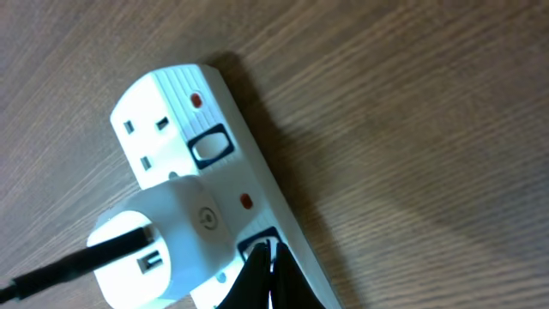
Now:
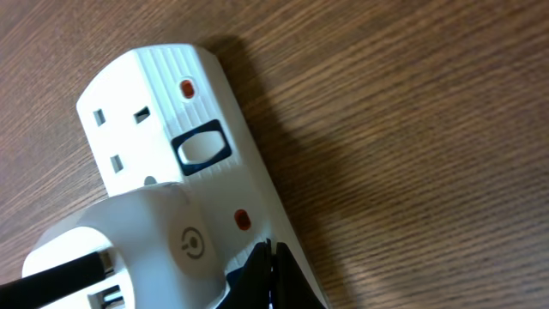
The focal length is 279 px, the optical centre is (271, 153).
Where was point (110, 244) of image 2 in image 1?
[149, 221]
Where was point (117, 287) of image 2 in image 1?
[156, 252]
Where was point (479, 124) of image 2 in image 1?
[428, 114]
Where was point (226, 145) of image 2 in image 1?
[229, 143]
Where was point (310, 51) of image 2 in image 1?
[292, 62]
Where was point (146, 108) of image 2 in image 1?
[165, 118]
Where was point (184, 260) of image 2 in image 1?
[202, 231]
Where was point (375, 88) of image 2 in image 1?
[345, 89]
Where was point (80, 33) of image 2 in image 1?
[105, 55]
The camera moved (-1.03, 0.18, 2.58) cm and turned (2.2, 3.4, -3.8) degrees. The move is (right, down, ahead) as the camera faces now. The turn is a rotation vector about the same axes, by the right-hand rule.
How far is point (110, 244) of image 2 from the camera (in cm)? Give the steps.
Match in image 1: (149, 221)
Lens distortion: small
Without the rotation = (149, 221) rotated by (-2.2, -3.4, 3.8) degrees = (123, 225)
Disparity in y = 225 − 244 = -19 px
Pixels from centre = 225 − 153 = 72 px
Depth = (focal length × move down − pixels from centre × move ahead) ÷ disparity = (279 × 0.18 − 72 × 2.58) ÷ (-19) = (50.22 − 185.76) ÷ (-19) = -135.54 ÷ (-19) = 7.1 cm
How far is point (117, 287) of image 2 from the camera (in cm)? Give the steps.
Match in image 1: (156, 252)
Lens distortion: small
Without the rotation = (156, 252) rotated by (-2.2, -3.4, 3.8) degrees = (127, 258)
Disparity in y = 258 − 287 = -29 px
Pixels from centre = 258 − 153 = 105 px
Depth = (focal length × move down − pixels from centre × move ahead) ÷ disparity = (279 × 0.18 − 105 × 2.58) ÷ (-29) = (50.22 − 270.9) ÷ (-29) = -220.68 ÷ (-29) = 7.6 cm
